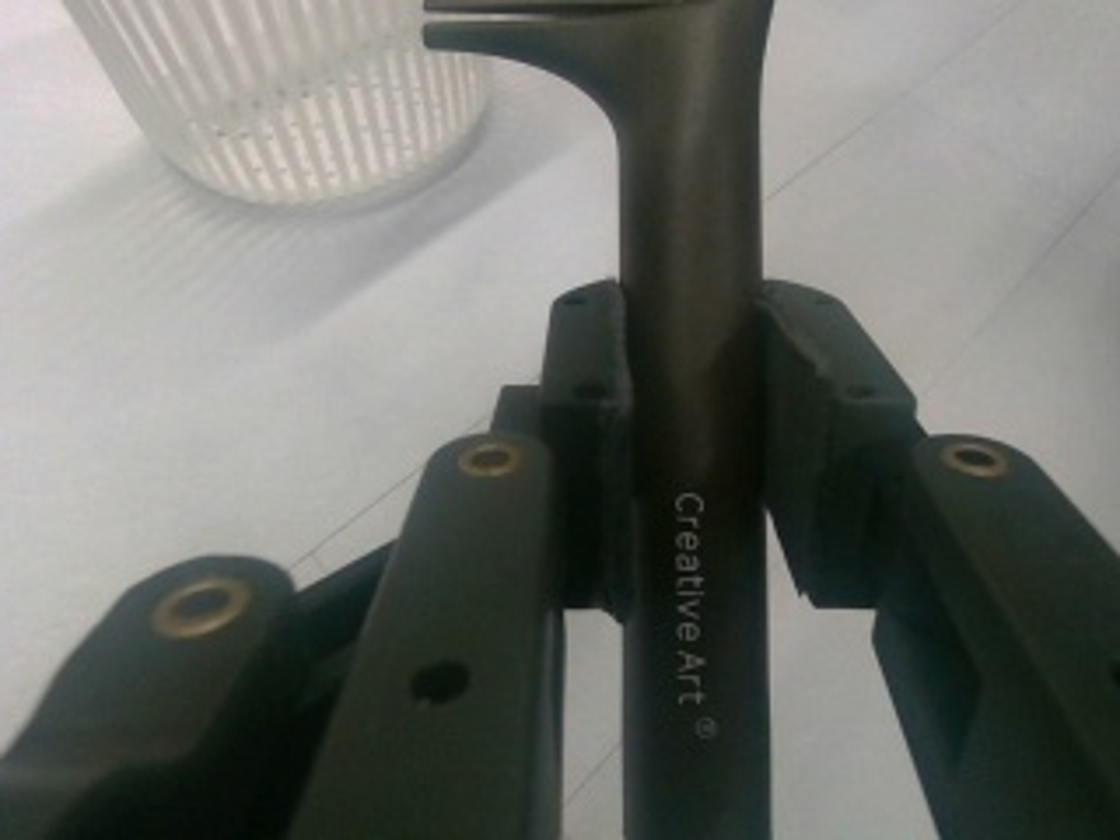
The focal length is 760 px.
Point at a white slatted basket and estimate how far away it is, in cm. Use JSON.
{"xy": [292, 96], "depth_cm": 21.9}
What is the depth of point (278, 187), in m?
0.247
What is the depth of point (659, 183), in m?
0.092
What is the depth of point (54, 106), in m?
0.273
